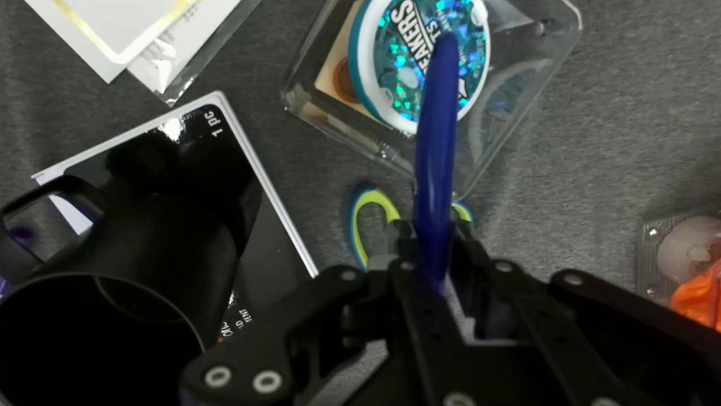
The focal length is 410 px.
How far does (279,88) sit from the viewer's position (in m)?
0.250

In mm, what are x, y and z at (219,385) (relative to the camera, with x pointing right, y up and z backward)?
(-27, -35, -80)

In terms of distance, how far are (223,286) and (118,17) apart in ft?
0.518

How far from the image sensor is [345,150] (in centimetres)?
26.9

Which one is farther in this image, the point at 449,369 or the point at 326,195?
the point at 326,195

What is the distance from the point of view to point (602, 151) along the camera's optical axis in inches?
11.50

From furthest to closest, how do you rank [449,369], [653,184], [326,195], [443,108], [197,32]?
[653,184]
[326,195]
[197,32]
[443,108]
[449,369]

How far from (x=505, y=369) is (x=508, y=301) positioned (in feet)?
0.064

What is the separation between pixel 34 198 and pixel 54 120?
0.085 meters

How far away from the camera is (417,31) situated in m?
0.202

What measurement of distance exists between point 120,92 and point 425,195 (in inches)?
7.63

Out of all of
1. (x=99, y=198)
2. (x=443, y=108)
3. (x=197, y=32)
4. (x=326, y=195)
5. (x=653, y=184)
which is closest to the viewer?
(x=443, y=108)

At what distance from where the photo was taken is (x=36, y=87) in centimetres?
23.3

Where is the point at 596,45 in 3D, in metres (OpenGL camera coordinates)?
(0.151, 0.103, -0.266)

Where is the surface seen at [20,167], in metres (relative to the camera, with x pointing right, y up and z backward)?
(-0.202, 0.022, -0.245)

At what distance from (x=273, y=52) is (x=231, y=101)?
0.127 feet

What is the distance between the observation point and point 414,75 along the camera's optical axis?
20.8 cm

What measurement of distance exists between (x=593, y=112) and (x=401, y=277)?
23.2 cm

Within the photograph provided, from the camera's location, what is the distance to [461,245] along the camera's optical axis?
0.148 meters

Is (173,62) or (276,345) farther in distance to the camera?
(173,62)

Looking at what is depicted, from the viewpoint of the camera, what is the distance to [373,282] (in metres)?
0.125

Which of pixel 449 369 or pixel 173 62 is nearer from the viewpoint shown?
pixel 449 369

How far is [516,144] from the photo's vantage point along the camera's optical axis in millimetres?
282
